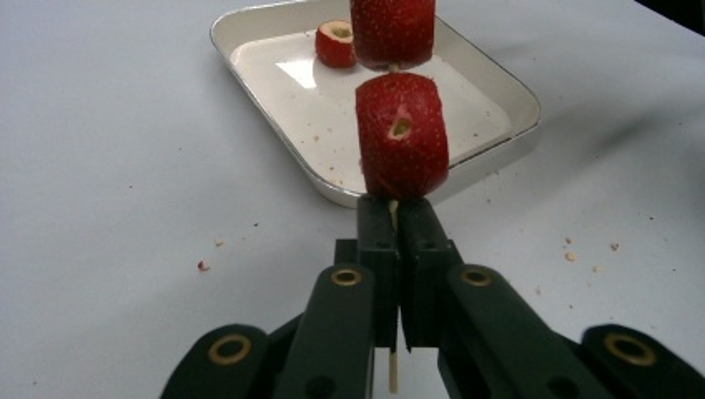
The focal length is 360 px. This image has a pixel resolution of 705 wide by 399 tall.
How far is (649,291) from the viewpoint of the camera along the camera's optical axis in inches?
6.42

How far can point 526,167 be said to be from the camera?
0.654 ft

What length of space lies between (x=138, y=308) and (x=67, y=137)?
90 mm

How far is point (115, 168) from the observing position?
0.495 feet

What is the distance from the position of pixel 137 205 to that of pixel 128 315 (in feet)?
0.147

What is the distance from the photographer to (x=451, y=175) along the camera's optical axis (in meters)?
0.184

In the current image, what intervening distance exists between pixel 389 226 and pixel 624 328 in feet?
0.153

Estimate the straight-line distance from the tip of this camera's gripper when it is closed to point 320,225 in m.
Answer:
0.046

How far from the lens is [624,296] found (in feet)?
0.522

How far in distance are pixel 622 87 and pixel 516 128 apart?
13.8 centimetres

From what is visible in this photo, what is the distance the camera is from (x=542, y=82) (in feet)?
0.851

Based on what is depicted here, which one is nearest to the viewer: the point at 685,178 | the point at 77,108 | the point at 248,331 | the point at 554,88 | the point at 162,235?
the point at 248,331

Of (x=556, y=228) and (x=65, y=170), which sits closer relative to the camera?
(x=65, y=170)

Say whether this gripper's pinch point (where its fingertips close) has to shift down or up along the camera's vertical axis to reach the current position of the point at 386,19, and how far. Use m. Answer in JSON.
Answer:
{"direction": "up", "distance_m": 0.052}

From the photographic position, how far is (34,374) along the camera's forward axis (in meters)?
0.105

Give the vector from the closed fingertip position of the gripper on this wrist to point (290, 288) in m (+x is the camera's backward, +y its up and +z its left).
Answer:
(-0.021, -0.026, 0.033)

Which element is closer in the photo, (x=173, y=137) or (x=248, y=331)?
(x=248, y=331)

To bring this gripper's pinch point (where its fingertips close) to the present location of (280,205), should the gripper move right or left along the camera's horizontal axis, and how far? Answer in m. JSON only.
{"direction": "left", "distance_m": 0.041}

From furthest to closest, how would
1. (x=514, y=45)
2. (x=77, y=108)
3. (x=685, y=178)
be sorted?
(x=514, y=45) > (x=685, y=178) > (x=77, y=108)

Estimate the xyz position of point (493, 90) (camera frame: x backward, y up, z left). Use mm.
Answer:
(-226, 69, -88)

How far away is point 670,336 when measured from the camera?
5.94 inches

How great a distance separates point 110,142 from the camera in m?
0.159

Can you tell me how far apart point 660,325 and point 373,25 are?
17.2 cm

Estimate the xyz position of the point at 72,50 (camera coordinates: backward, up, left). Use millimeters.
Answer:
(-189, 79, 148)

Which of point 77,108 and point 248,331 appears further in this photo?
point 77,108

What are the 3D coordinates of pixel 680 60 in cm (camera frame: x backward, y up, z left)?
(-32.6, 12.6, -29.8)
